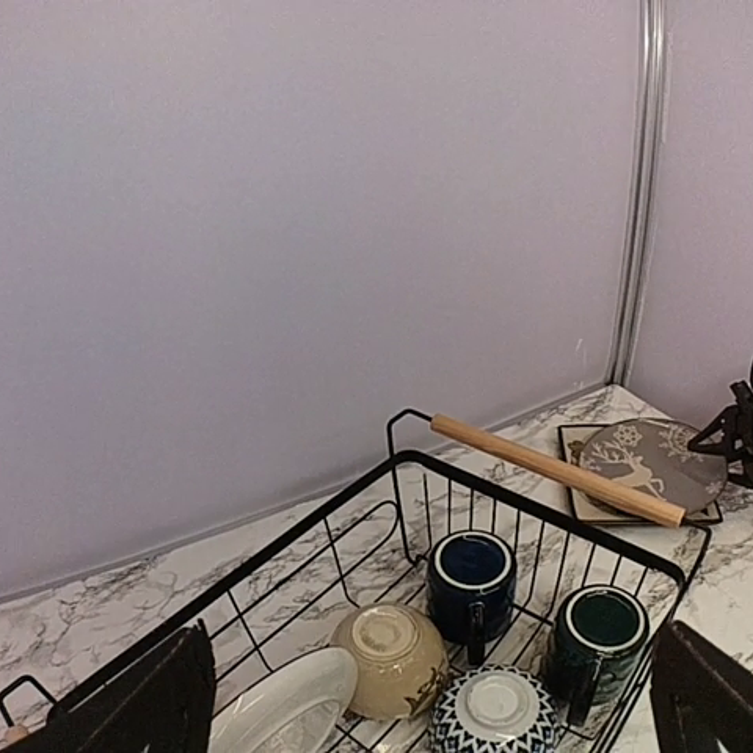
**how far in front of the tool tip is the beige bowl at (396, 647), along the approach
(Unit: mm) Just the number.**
220

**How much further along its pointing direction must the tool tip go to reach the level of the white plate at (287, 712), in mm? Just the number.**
109

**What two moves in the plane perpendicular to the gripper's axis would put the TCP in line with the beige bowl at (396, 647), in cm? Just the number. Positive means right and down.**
-2.7, 28.4

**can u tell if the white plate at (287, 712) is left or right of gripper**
left

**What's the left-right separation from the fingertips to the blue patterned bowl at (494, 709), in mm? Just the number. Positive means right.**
53

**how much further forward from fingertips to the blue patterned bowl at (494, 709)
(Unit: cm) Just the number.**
16.4

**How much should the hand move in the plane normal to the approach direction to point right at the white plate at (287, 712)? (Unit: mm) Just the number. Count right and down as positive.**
-88, 217

